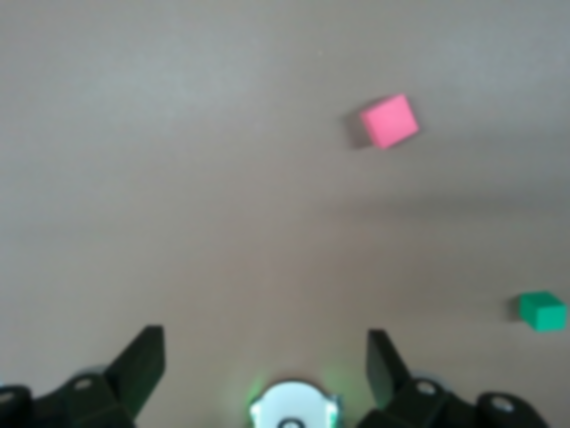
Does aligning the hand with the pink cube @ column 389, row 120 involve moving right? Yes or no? yes
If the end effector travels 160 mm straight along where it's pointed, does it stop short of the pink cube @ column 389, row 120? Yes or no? yes
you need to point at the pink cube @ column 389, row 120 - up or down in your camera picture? up
